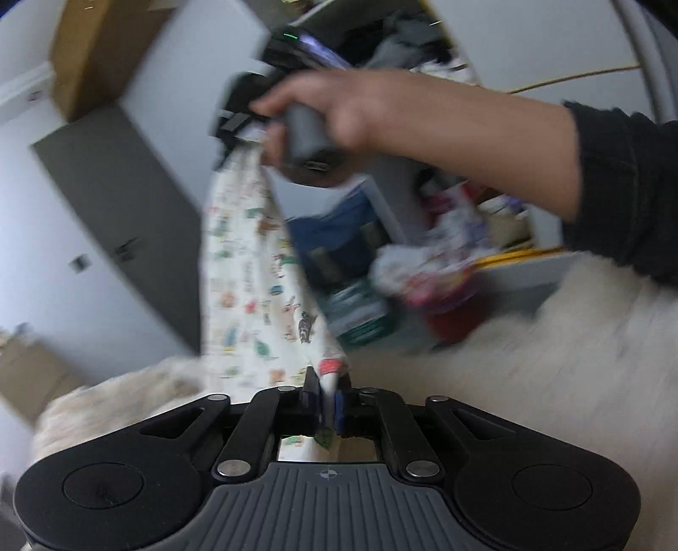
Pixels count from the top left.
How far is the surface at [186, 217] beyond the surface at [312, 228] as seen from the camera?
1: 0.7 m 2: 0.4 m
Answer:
1
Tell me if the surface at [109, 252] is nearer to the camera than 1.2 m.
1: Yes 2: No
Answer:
2
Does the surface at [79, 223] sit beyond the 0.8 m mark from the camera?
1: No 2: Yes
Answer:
2
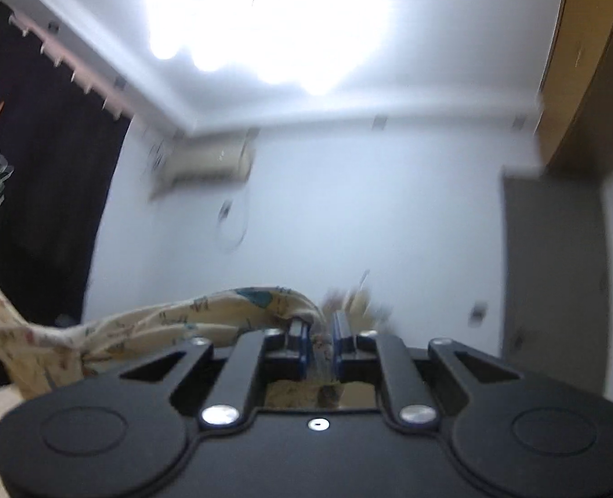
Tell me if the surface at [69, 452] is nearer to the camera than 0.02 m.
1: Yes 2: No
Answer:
2
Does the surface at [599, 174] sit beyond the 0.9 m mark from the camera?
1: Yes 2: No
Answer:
1
